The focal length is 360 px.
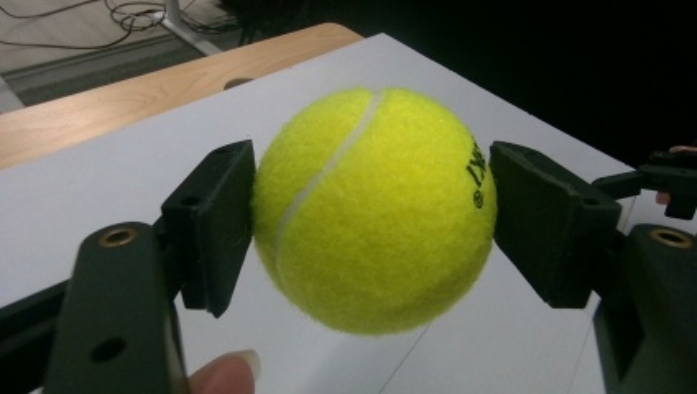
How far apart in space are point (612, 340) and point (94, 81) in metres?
1.76

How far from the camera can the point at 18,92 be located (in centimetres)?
126.8

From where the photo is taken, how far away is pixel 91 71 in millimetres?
1437

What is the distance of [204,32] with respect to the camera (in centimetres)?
180.0

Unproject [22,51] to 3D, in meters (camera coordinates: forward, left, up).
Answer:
(1.432, 1.313, 0.586)

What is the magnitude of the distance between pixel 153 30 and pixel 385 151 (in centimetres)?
208.0

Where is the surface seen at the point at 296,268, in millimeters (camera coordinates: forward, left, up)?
(90, 13, -18)

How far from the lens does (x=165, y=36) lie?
172.7 centimetres

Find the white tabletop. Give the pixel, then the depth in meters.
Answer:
(114,164), 0.284 meters

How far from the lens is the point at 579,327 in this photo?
26.3 centimetres

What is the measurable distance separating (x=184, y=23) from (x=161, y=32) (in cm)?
11.9

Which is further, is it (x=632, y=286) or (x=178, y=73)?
(x=178, y=73)

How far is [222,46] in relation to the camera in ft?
5.66

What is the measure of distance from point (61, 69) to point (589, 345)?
6.059 ft

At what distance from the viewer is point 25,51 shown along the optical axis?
1.44 m

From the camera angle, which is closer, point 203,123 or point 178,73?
point 203,123

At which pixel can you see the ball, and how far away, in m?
(373, 210), 0.082 m

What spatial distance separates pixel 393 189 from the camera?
0.08 m
